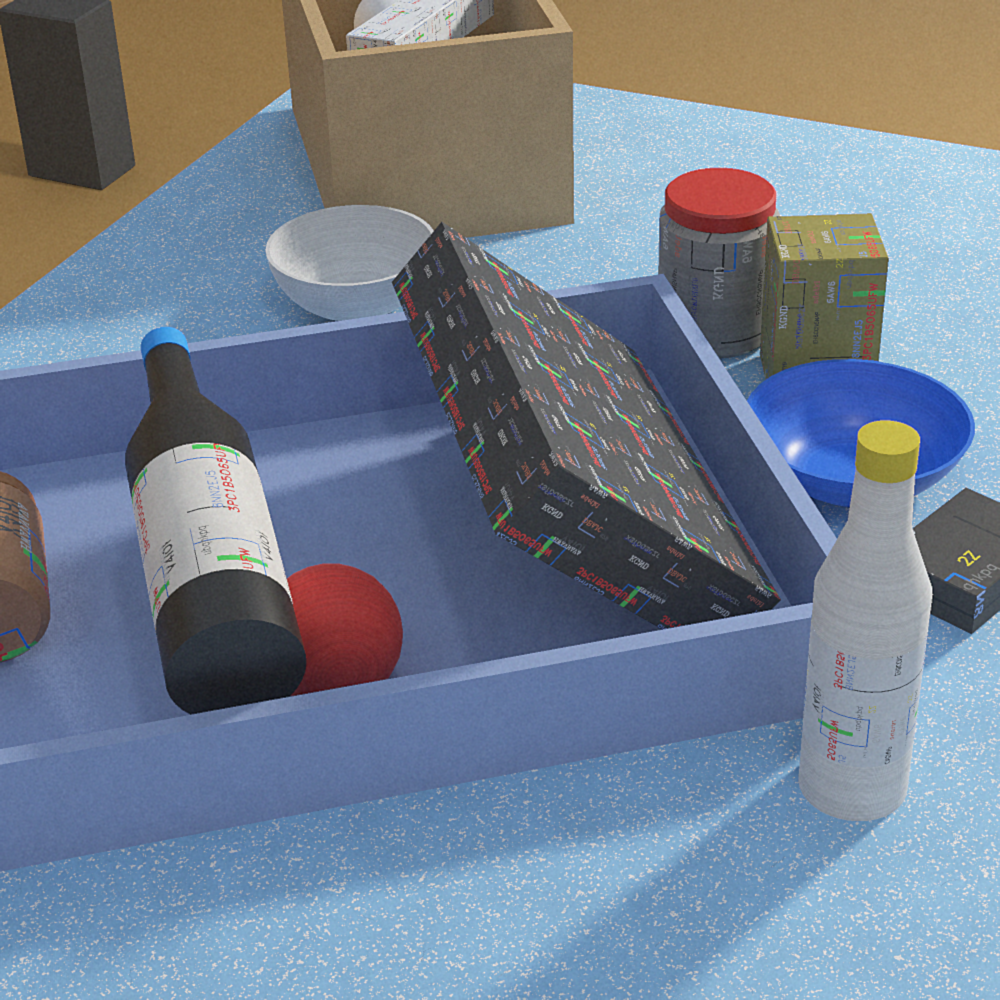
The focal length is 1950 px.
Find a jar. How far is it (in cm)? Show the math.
Location: (718, 252)
Edge pixels: (659, 252), (763, 268)
Apparent size = √((763 − 659)² + (268 − 252)²) = 105 px
Real size ≈ 7.7 cm
Distance = focal length × real size ÷ apparent size = 1950 × 7.7 ÷ 105 = 143.0 cm
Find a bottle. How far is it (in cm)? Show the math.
Location: (208, 545)
Edge pixels: (137, 528), (266, 504)
Apparent size = √((266 − 137)² + (528 − 504)²) = 131 px
Real size ≈ 7.4 cm
Distance = focal length × real size ÷ apparent size = 1950 × 7.4 ÷ 131 = 110.2 cm
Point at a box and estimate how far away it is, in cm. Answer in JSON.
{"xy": [574, 442], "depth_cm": 110.8}
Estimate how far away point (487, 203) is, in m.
1.611
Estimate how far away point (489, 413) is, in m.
1.134
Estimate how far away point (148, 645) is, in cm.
119.5
